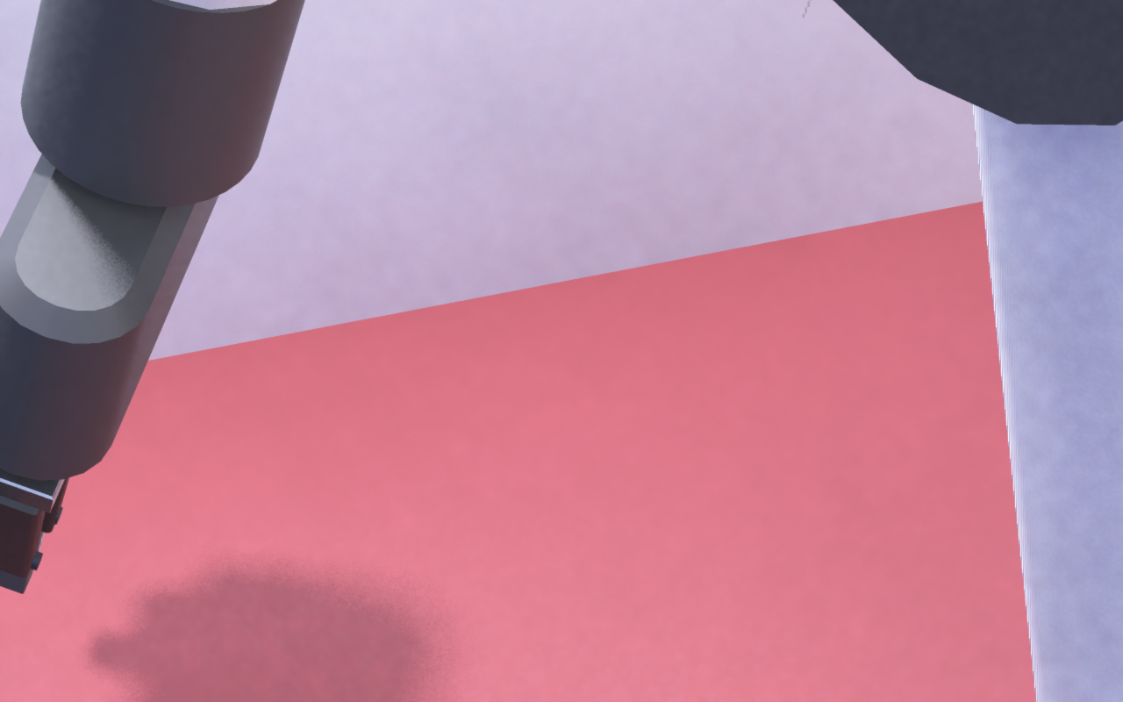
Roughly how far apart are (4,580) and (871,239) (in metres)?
0.34

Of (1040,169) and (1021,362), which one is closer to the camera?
(1040,169)

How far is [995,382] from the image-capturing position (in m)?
0.96

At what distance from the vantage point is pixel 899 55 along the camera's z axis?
45.8 cm

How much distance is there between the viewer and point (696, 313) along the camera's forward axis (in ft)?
3.23

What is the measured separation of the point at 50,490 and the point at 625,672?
21.8 centimetres

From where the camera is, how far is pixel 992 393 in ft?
3.13

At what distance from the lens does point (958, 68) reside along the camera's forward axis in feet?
1.48

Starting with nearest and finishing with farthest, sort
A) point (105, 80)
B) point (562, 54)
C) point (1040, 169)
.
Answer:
point (1040, 169) < point (105, 80) < point (562, 54)

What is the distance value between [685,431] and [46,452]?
28.7 centimetres

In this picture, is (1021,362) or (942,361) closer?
(1021,362)

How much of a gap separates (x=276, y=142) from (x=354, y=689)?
167mm

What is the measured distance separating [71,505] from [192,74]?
0.966ft

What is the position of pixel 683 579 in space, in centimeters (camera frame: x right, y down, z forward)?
(3.5, 6.5, 90.3)

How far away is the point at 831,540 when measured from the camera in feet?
2.99

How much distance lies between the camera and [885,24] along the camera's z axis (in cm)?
45.6

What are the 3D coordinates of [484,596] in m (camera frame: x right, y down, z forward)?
(-0.022, 0.070, 0.900)

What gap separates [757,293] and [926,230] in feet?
0.20

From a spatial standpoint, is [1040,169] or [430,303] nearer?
[1040,169]

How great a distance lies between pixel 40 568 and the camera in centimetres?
91.4

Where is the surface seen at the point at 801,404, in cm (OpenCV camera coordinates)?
(7.2, 1.6, 95.3)

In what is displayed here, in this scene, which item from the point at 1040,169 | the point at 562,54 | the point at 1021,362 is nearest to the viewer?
the point at 1040,169

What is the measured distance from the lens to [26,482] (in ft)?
2.35
